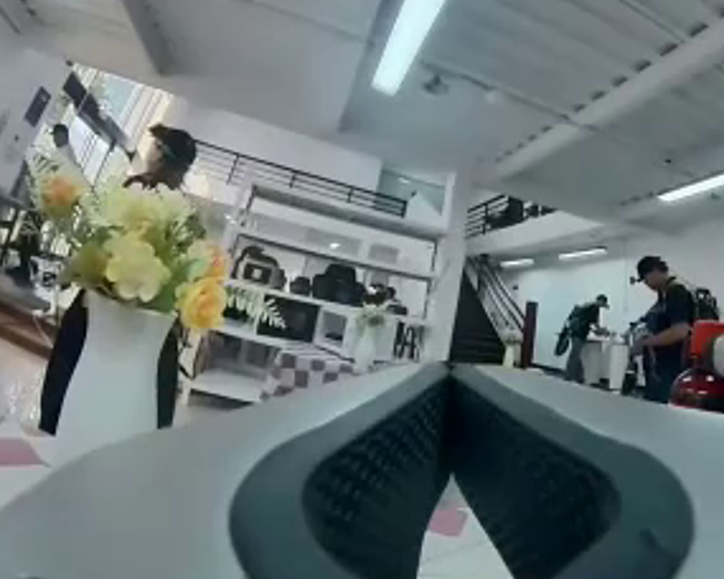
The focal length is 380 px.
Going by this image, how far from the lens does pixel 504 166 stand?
12.731 feet

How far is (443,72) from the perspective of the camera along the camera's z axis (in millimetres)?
2589

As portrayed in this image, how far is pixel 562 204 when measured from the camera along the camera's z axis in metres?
4.17

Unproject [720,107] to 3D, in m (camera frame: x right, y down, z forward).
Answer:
(2.804, -1.250, 1.937)

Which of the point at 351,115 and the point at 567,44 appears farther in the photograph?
the point at 351,115

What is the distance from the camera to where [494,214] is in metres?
5.82

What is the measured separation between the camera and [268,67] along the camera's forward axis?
3140 mm

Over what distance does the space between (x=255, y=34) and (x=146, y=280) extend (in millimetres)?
3178

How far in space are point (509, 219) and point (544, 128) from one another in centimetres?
252.2

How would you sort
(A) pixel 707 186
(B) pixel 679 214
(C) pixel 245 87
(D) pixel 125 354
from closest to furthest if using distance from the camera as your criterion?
1. (D) pixel 125 354
2. (A) pixel 707 186
3. (C) pixel 245 87
4. (B) pixel 679 214

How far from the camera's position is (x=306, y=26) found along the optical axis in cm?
243.2

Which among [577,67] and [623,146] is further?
[623,146]

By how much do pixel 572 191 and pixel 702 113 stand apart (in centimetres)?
223.7

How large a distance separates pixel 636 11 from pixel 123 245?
2556 mm

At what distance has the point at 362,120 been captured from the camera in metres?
3.79

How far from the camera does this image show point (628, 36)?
163.7 centimetres

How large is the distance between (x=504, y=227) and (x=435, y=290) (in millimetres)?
2371

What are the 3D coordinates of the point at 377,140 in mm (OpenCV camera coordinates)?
(125, -1599, 3995)

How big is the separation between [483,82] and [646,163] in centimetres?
214.5

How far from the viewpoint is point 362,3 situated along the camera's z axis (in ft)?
6.81

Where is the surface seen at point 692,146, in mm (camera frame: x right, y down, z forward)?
(3092, -1165, 2580)

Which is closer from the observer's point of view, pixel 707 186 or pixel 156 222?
pixel 156 222

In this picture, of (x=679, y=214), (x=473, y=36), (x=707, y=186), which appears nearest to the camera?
(x=473, y=36)
